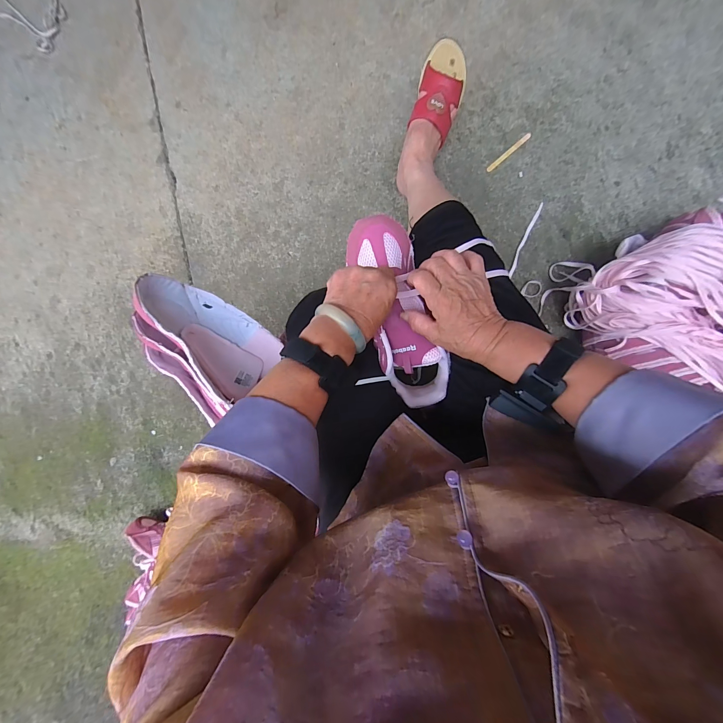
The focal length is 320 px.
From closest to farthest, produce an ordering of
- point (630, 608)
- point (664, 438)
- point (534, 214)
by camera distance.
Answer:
point (630, 608), point (664, 438), point (534, 214)

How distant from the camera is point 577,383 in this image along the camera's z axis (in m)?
0.273

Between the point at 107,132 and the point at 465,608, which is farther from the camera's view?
the point at 107,132

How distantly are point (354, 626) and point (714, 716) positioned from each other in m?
0.166

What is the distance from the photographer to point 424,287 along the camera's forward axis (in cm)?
33.1

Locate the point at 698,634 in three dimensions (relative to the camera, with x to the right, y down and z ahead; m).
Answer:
(0.162, 0.132, 0.153)

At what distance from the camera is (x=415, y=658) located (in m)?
0.169

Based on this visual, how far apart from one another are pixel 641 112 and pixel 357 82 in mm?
616

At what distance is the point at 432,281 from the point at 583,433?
0.196 meters

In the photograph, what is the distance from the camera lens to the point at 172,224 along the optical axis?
32.15 inches

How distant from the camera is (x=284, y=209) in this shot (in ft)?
2.538

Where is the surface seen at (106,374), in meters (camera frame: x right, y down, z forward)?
(-0.707, 0.037, 0.879)

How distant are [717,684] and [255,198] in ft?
3.087

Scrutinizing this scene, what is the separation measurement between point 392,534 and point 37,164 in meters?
1.270

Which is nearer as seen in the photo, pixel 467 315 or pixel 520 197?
pixel 467 315

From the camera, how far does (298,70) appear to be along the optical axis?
74.6 cm

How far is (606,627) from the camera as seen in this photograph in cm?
16.8

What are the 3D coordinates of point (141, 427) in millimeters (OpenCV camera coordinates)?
(-613, 184, 885)

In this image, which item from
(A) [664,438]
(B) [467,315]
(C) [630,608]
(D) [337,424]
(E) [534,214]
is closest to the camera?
(C) [630,608]

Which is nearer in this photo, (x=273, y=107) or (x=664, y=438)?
(x=664, y=438)

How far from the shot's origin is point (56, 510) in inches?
37.59

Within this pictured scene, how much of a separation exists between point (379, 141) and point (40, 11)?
96.1cm

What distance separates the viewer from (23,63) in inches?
33.02
